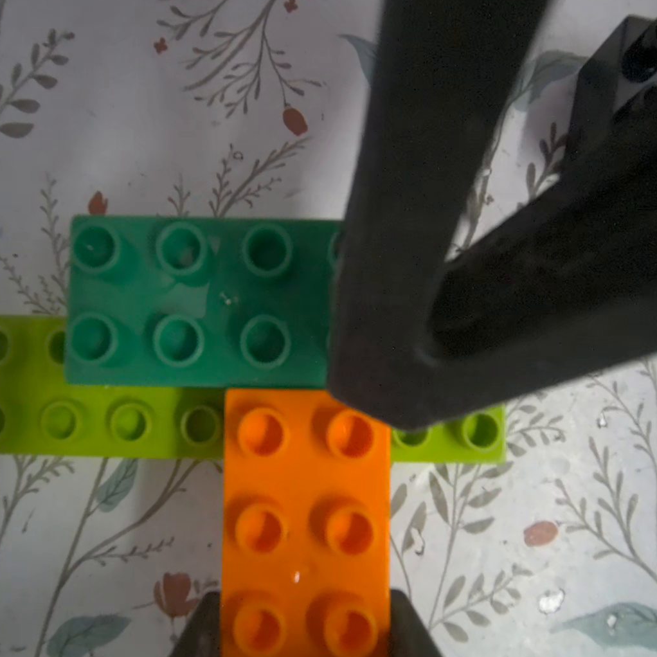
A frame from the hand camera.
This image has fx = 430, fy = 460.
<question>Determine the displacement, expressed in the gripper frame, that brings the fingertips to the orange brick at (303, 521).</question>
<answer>0.1 centimetres left, 2.9 centimetres up, 0.4 centimetres back.</answer>
